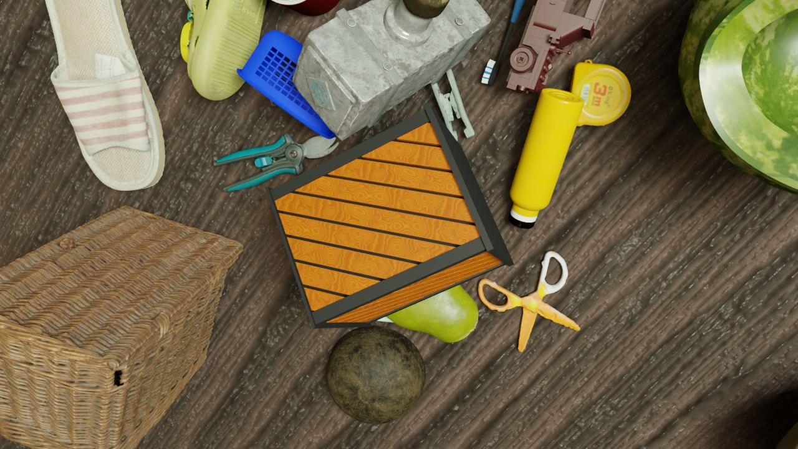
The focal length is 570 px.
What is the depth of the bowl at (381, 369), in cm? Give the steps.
Edge pixels: (325, 374), (425, 374)
True size across the line of sight ~ 11.7 cm
Size in the image = 425 - 325 = 100 px
Distance from the camera = focal length * true size / size in the image = 570 * 11.7 / 100 = 66.7 cm
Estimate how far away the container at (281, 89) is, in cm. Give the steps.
Edge pixels: (243, 66), (335, 136)
True size across the line of sight ~ 11.8 cm
Size in the image = sqrt((335 - 243)**2 + (136 - 66)**2) = 116 px
Distance from the camera = focal length * true size / size in the image = 570 * 11.8 / 116 = 58.0 cm
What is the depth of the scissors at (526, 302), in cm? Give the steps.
Edge pixels: (480, 300), (566, 264)
True size across the line of sight ~ 10.6 cm
Size in the image = sqrt((566 - 480)**2 + (300 - 264)**2) = 93 px
Distance from the camera = focal length * true size / size in the image = 570 * 10.6 / 93 = 65.0 cm
